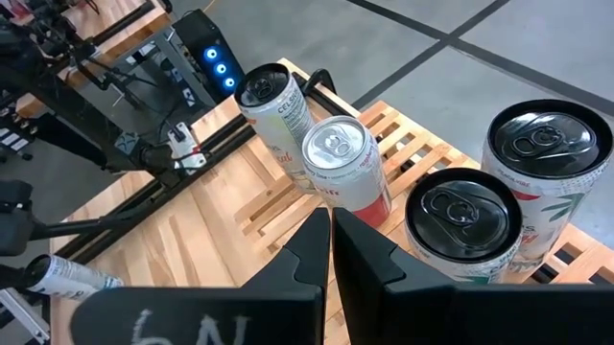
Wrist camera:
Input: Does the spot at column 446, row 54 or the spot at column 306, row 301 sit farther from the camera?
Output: The spot at column 446, row 54
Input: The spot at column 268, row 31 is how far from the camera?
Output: About 8.7 ft
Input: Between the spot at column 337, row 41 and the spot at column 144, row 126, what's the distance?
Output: About 4.9 ft
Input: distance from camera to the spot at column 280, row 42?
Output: About 8.1 ft
